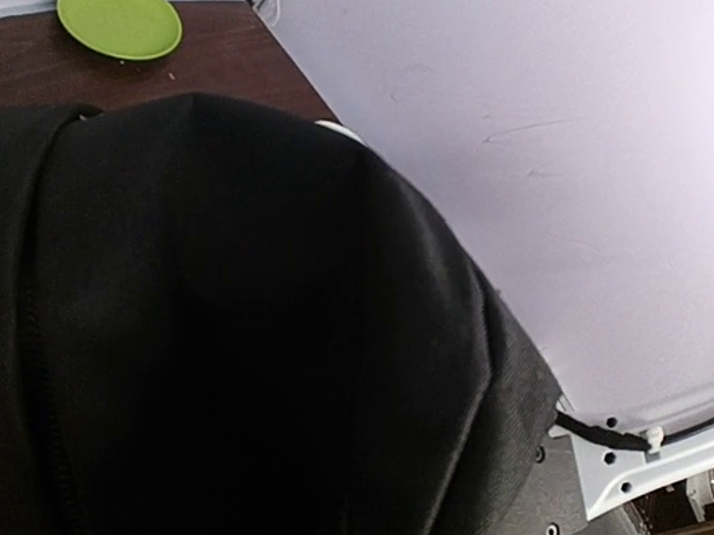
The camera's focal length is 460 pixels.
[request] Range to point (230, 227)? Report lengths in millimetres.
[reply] ~127 mm.
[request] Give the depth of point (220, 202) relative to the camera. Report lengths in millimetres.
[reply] ~129 mm.
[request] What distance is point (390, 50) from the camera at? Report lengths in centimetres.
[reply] ~61.1 cm.
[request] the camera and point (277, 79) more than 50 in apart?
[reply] No.
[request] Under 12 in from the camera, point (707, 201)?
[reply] No.
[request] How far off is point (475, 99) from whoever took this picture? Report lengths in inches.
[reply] ~23.0 in.
